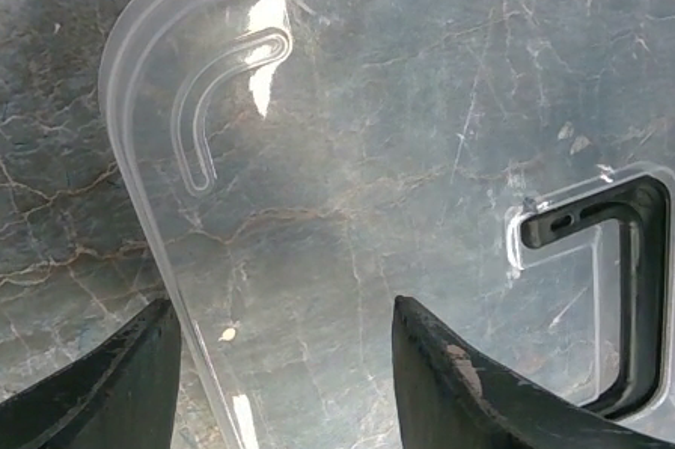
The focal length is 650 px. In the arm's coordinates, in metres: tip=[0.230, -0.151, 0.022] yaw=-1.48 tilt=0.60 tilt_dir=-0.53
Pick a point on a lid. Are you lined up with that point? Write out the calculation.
Lid: pixel (458, 101)
Going straight down, the gripper lands at: (262, 285)
Offset right in the image ≈ 0.052 m
Offset up in the image ≈ 0.042 m
Image right, in the arm's axes = (cos(yaw), sin(yaw)) = (cos(-1.48), sin(-1.48)) = (0.091, -0.996)
Image up, in the arm's axes = (-sin(yaw), cos(yaw)) = (0.996, 0.091)
Move = offset right × image right + offset up × image up = 0.052 × (0.091, -0.996) + 0.042 × (0.996, 0.091) = (0.047, -0.048) m
New position = tip + move = (0.230, -0.151) + (0.047, -0.048) = (0.277, -0.199) m
Distance to move = √(0.047² + (-0.048)²) = 0.067 m
Lined up (within 0.02 m)? 0.067 ≥ 0.02, so no
